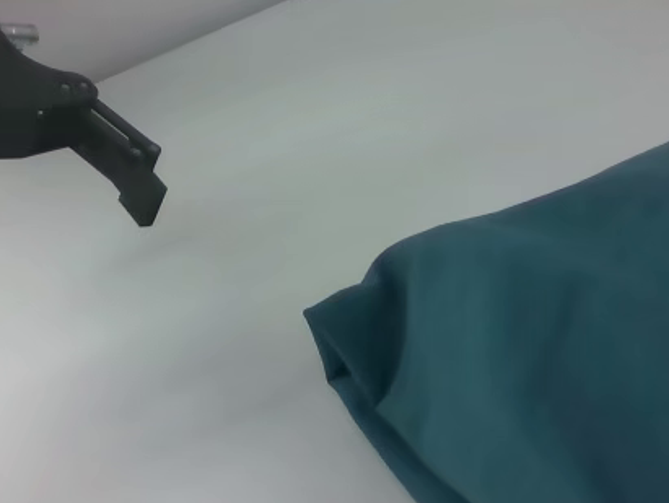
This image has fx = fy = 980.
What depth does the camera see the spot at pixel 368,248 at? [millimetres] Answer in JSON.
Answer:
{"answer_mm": 568}
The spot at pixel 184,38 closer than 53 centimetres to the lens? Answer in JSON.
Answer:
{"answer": false}
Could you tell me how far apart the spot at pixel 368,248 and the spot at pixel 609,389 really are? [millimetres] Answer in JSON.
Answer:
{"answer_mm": 176}
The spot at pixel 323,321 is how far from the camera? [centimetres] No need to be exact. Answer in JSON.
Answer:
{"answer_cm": 51}
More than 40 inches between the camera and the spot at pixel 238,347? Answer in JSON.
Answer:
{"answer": false}
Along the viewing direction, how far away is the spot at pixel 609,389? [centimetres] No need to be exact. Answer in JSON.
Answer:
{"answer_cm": 44}
